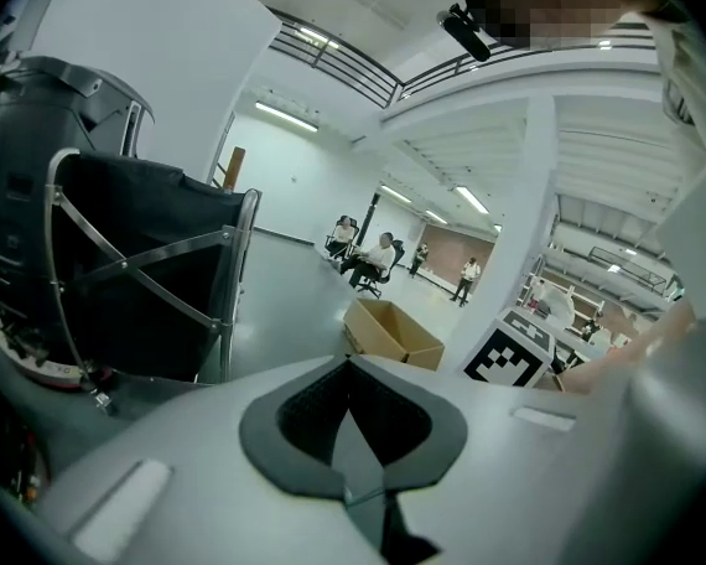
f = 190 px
Operator: depth of the spot at [211, 113]
I need it in m.
Robot: Roughly 0.65 m
Operator: Estimate how far from the lens the spot at [286, 320] is. I need it in m.
Robot: Roughly 1.33 m
Operator: For the spot at [227, 258] and the spot at [498, 156], which is farther from the camera?
Robot: The spot at [498, 156]
Operator: Along the viewing direction, how far away is the spot at [291, 162]? I need it in m.
Robot: Roughly 3.19 m
Operator: Kindly provide the distance between the spot at [227, 258] and the spot at [498, 156]. I need it in m.
Robot: Roughly 3.43 m
Operator: Could you check if the spot at [358, 205] is closer to the camera than 2 m?
Robot: No
Operator: I want to know how far the spot at [178, 197] is from the camera. I need it in m.
Robot: Roughly 0.27 m
